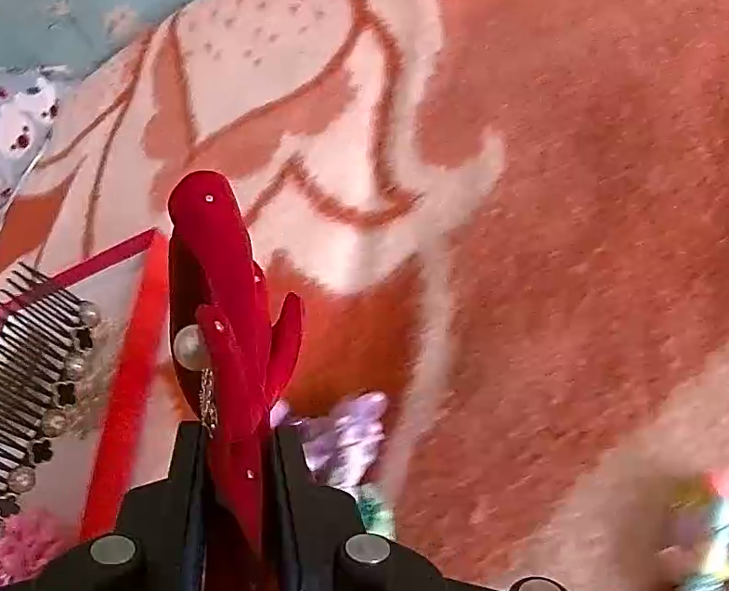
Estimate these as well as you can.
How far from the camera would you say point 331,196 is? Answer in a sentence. From the lens, point 331,196 is about 357 millimeters away.
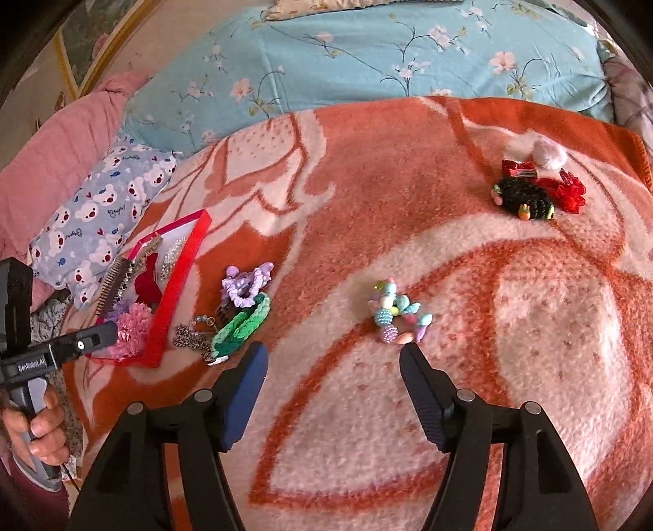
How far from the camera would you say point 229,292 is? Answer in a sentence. From the lens, point 229,292 is about 237 millimeters away.
